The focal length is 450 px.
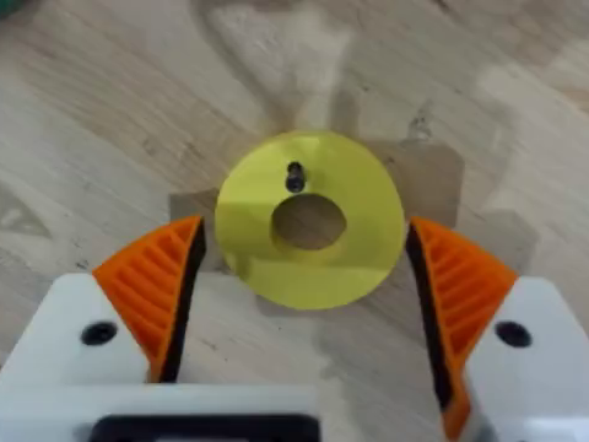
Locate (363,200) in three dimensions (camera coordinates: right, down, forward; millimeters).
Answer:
(32, -9, 208)

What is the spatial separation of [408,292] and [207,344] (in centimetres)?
12.0

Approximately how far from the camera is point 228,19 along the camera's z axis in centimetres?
19.7

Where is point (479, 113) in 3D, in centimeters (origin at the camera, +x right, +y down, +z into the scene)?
(8.4, -4.9, 20.4)

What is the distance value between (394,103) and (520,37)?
0.191 feet

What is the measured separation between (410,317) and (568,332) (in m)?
0.151

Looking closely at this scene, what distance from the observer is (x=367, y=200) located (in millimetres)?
208

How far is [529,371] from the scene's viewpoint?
9.1 centimetres

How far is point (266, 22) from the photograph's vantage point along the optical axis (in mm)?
196

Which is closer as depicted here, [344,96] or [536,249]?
[344,96]

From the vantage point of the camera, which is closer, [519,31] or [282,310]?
[519,31]

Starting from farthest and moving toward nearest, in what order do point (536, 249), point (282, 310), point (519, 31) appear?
point (282, 310) → point (536, 249) → point (519, 31)

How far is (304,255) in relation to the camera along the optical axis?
227 millimetres

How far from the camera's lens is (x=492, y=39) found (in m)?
0.192

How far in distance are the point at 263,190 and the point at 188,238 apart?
0.044 meters

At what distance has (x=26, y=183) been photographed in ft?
0.775

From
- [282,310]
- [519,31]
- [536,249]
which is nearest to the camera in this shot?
[519,31]

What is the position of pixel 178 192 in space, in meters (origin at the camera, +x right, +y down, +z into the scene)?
(-0.060, -0.015, 0.231)

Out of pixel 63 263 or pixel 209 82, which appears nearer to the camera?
pixel 209 82

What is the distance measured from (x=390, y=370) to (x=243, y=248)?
116mm

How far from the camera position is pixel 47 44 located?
0.208 meters

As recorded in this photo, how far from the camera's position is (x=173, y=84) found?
0.210 meters
